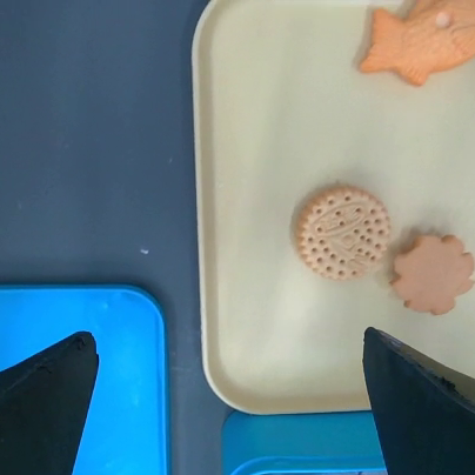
**Toward the flower-shaped orange cookie located at (434, 271): must the round dotted orange cookie located at (342, 222) shift left or right in the frame? Answer in JSON.**
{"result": "right"}

**Up or down in the image: which way must the fish-shaped orange cookie located at (442, 34) move to reach the round dotted orange cookie located at (342, 222)? Answer in JSON.**
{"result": "down"}

**The round dotted orange cookie located at (342, 222) is where the fish-shaped orange cookie located at (442, 34) has to end up. Which way does it move, left or right? Answer in JSON.**
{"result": "left"}

